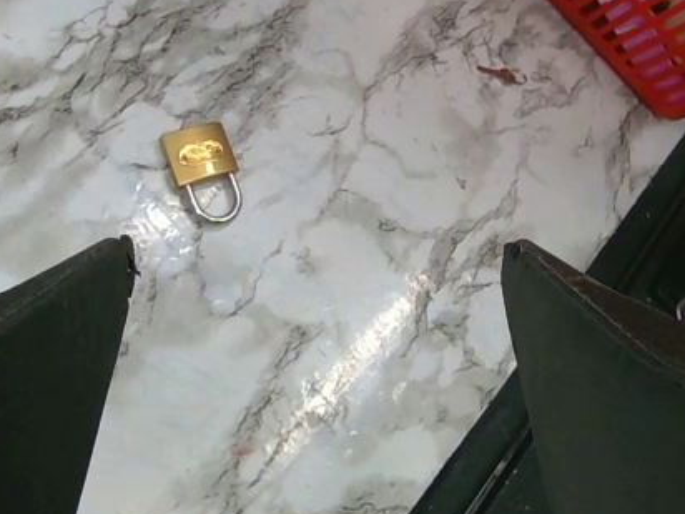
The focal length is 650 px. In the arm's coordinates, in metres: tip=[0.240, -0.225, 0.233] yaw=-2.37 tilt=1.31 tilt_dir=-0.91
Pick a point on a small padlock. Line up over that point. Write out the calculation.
Small padlock: at (202, 158)
Where the gripper would land: (163, 365)
Error right in the picture ≈ 0.007 m
Error up in the picture ≈ 0.110 m
Picture right, in the arm's axes = (cos(yaw), sin(yaw)) = (cos(-2.37), sin(-2.37)) = (-0.717, -0.697)
Picture up, in the arm's axes = (-sin(yaw), cos(yaw)) = (0.697, -0.717)
Move = error right * picture right + error up * picture up = 0.007 * (-0.717, -0.697) + 0.110 * (0.697, -0.717) = (0.072, -0.084) m
Target = tip + move = (0.240, -0.225) + (0.072, -0.084) = (0.312, -0.309) m
Distance to move = sqrt(0.072^2 + (-0.084)^2) = 0.111 m
Lined up already (within 0.02 m)? 0.111 >= 0.02, so no
